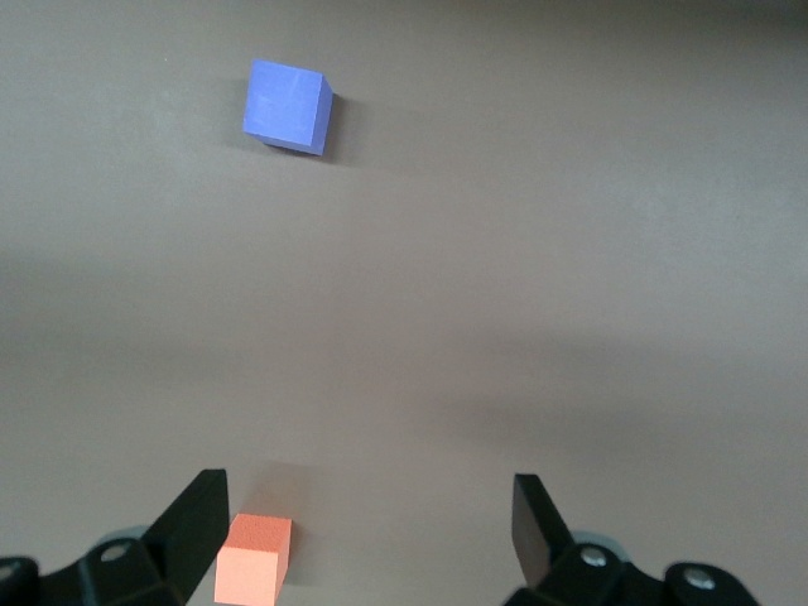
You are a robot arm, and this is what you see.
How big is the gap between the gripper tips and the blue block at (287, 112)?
Estimated at 13.4 in.
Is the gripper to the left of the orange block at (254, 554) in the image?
no
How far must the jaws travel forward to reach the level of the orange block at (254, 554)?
Roughly 11.5 in ahead of the tips.
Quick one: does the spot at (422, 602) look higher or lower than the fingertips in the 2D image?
In the 2D image, the spot at (422, 602) appears lower than the fingertips.
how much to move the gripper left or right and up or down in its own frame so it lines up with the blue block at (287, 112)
The in-plane displacement from the gripper axis to the blue block at (287, 112) amounts to 3.4 in to the left and 7.5 in up.
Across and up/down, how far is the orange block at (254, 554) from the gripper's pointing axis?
You'd move 5.4 in to the left and 8.8 in down.
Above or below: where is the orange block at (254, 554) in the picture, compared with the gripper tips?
In the picture, the orange block at (254, 554) is below the gripper tips.
